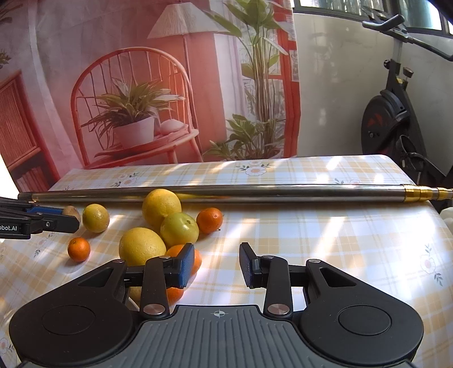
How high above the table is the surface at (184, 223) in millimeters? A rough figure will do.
About 37 mm.
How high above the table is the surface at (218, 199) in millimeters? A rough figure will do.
About 16 mm.
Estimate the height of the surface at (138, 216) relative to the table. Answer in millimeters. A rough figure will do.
About 0 mm.
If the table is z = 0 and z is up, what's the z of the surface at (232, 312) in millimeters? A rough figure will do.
About 141 mm.
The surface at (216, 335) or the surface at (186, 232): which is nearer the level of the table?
The surface at (186, 232).
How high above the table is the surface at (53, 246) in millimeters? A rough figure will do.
About 0 mm.
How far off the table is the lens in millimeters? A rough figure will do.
About 200 mm.
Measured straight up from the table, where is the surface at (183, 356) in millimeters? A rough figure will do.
About 148 mm.
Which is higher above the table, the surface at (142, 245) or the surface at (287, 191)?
The surface at (142, 245).
